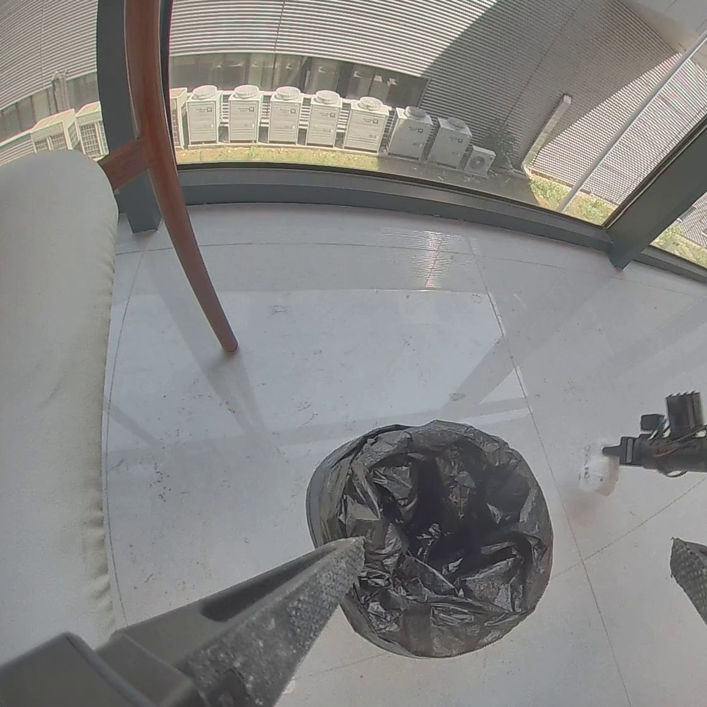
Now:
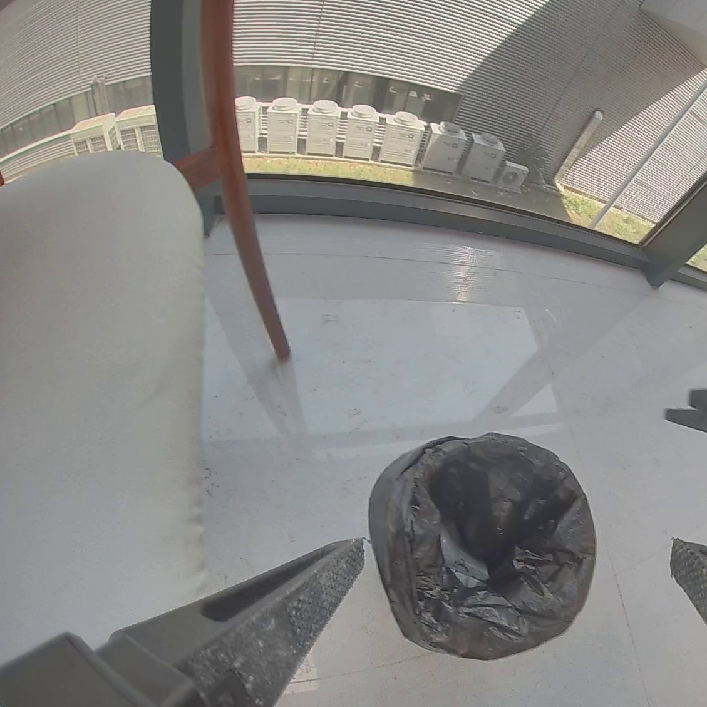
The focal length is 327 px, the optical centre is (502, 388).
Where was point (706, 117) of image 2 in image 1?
[673, 101]
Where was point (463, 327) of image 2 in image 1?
[419, 312]
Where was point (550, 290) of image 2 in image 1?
[510, 273]
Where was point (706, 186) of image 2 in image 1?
[670, 166]
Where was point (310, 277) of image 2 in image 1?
[260, 266]
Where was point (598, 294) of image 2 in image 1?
[561, 276]
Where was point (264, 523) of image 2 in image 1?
[219, 525]
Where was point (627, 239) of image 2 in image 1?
[593, 222]
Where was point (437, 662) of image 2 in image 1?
[405, 659]
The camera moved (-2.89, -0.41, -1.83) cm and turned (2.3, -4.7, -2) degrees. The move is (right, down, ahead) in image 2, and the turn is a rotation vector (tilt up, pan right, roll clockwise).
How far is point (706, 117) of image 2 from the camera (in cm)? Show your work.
In image 1: (673, 101)
Lens distortion: too large to triangulate
Estimated depth ≈ 62.6 cm
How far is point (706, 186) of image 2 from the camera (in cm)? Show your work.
In image 1: (670, 166)
Lens distortion: too large to triangulate
Estimated depth ≈ 81.4 cm
